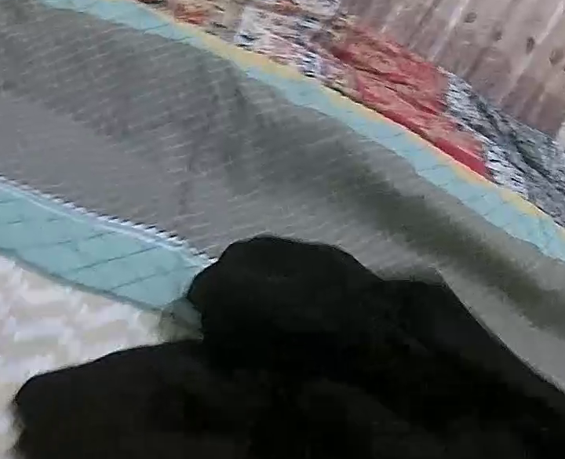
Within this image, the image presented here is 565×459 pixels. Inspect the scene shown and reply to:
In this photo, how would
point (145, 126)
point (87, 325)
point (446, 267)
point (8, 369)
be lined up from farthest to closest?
1. point (446, 267)
2. point (145, 126)
3. point (87, 325)
4. point (8, 369)

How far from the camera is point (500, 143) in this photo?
39.70 inches

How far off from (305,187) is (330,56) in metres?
0.41

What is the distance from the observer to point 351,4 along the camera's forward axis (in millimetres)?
1184

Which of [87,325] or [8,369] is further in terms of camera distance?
[87,325]

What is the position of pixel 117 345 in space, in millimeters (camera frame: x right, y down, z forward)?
(-97, 68, 330)

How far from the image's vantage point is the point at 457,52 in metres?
1.26

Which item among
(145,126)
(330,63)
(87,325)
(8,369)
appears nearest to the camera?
(8,369)

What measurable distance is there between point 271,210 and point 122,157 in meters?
0.14

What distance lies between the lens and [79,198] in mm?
427

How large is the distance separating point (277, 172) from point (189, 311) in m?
0.19

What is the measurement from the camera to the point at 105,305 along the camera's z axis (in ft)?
1.17

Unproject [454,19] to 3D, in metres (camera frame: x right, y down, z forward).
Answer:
(0.394, -0.479, 1.213)

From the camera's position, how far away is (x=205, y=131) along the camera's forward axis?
51.6 centimetres

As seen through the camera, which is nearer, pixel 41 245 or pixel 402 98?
pixel 41 245

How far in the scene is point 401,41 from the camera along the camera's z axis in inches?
48.86

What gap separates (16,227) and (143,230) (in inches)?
3.97

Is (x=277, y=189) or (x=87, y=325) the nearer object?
(x=87, y=325)

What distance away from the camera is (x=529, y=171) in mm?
950

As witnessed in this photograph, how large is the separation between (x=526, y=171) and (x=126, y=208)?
2.398 ft

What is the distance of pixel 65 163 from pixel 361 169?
0.881 feet

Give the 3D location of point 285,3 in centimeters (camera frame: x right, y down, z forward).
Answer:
(1.8, -35.6, 87.3)

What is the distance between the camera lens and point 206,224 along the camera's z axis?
0.49m
